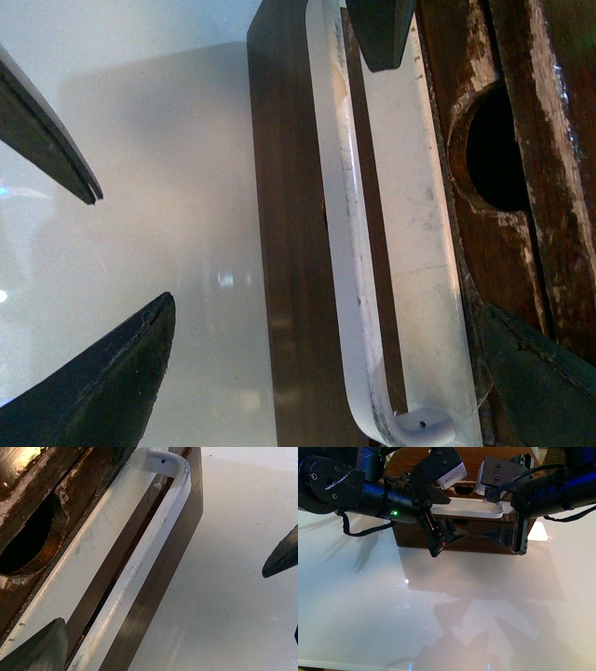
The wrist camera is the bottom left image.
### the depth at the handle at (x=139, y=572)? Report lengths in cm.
13.0 cm.

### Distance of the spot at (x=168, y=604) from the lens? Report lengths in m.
0.301 m.

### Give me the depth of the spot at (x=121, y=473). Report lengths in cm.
15.2 cm.

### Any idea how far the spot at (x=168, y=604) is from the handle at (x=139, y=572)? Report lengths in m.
0.178 m.

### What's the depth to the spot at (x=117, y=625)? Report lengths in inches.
4.9 in.

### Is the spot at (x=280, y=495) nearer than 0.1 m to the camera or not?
No.

